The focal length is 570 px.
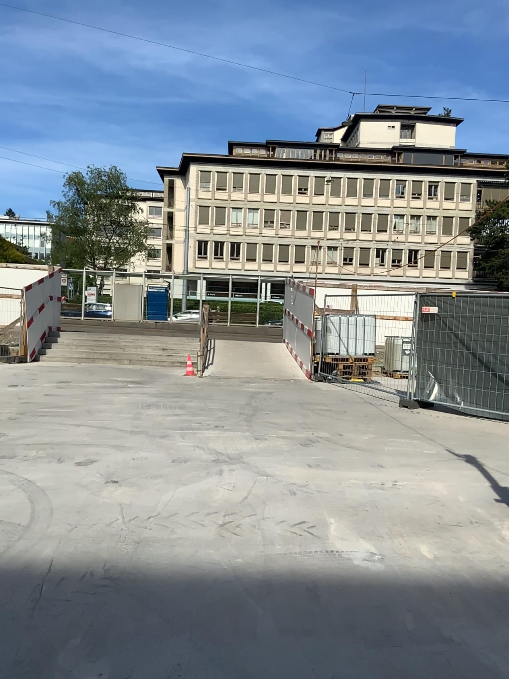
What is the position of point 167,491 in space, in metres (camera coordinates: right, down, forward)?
(-0.73, 1.35, 4.80)

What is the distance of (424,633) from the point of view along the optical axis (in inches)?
114

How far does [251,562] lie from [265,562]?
0.08m

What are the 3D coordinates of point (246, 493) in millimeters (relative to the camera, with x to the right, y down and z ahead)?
(-59, 1372, 4809)

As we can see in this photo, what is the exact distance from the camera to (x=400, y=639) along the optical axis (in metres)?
2.83

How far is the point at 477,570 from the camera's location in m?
3.59

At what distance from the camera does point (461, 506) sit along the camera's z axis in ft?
15.6

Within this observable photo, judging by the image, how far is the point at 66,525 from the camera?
3.98 meters

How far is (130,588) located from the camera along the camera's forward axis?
124 inches

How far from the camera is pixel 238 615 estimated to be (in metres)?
2.98

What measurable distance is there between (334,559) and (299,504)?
0.99 metres

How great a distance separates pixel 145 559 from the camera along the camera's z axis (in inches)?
139

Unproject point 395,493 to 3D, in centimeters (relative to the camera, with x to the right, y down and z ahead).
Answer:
(125, 143, 500)

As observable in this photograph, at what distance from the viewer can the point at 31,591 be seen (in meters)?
3.07
